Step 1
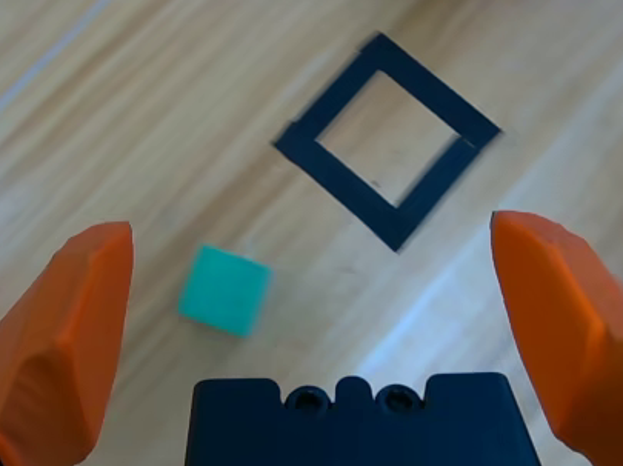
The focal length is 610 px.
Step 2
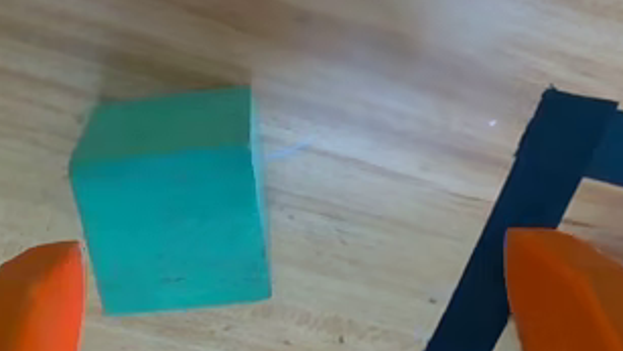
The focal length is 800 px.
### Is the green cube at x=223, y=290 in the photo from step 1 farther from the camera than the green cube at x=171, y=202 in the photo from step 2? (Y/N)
Y

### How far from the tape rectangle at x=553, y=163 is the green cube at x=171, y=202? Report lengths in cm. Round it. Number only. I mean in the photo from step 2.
11

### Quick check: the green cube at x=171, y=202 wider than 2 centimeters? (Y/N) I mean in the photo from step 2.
Y

